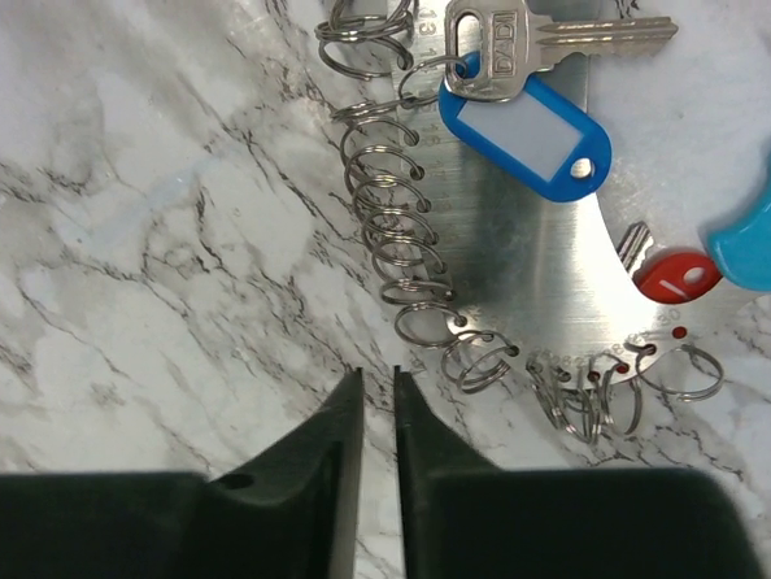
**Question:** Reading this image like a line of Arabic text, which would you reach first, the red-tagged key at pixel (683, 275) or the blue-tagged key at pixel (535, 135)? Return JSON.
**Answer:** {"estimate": "the red-tagged key"}

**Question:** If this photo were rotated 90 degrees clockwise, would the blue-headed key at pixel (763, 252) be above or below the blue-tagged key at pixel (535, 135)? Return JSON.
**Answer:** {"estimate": "below"}

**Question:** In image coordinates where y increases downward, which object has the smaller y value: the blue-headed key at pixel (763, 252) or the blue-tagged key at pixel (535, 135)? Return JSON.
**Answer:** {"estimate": "the blue-tagged key"}

